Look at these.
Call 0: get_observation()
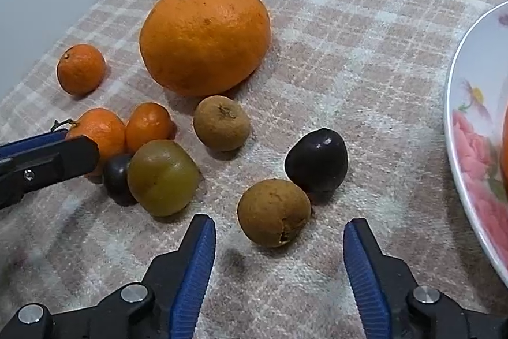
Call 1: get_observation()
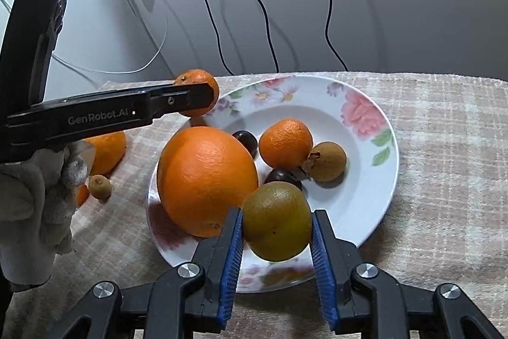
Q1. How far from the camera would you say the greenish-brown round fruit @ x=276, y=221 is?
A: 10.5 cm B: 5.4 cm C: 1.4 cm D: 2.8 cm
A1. A

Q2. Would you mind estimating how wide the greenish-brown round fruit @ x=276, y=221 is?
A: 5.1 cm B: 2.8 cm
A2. B

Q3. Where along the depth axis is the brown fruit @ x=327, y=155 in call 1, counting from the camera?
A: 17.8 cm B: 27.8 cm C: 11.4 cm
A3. A

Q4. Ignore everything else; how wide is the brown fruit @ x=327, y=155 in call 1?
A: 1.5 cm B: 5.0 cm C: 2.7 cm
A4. C

